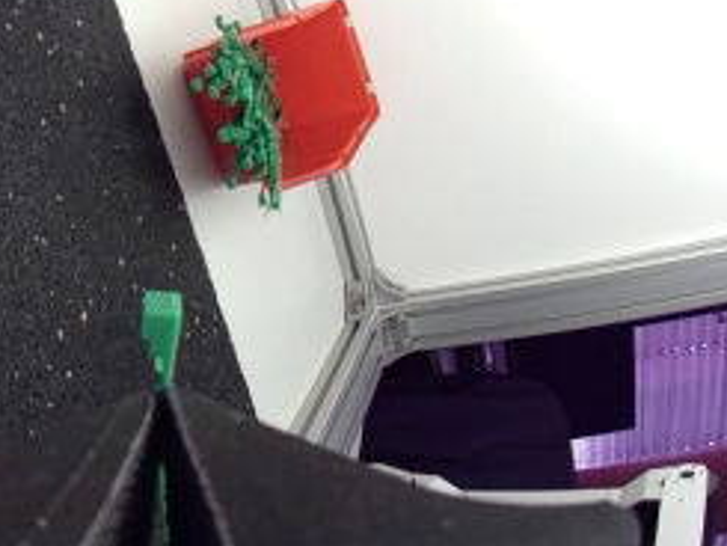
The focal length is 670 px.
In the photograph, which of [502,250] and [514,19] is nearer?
[514,19]

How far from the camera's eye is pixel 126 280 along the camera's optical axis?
45.3 centimetres

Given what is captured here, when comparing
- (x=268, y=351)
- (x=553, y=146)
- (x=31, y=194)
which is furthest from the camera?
(x=553, y=146)

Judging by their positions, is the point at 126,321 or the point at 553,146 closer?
the point at 126,321

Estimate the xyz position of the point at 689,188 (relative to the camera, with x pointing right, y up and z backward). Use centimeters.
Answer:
(44.4, 9.9, -82.0)

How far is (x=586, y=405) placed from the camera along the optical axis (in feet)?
6.752

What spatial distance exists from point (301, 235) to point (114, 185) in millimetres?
379

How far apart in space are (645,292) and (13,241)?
77.8 cm

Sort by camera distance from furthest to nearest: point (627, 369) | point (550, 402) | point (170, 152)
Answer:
point (627, 369)
point (550, 402)
point (170, 152)

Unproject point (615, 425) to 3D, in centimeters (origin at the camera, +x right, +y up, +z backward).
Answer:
(84.9, -49.1, -206.7)

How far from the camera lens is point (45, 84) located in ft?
1.285

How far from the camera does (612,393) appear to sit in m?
2.026

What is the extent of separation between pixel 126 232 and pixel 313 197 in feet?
1.426

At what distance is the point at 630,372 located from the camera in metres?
2.000

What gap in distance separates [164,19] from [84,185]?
0.235 meters

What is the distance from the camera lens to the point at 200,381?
0.532 meters

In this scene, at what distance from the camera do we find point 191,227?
1.801 feet

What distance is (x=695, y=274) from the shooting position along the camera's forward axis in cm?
83.2

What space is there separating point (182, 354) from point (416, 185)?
48.0 centimetres

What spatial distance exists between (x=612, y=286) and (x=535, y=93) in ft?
0.880

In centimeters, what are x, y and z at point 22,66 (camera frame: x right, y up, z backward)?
(-21.1, 13.2, -37.1)

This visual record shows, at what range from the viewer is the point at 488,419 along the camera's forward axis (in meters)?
1.158

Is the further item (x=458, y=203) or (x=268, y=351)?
(x=458, y=203)
